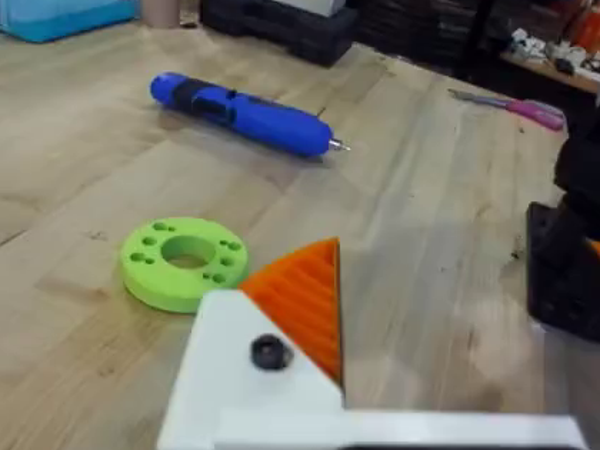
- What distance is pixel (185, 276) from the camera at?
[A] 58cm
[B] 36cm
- [B] 36cm
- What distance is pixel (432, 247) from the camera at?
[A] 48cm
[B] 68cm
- [A] 48cm
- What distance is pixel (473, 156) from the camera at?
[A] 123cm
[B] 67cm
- [B] 67cm
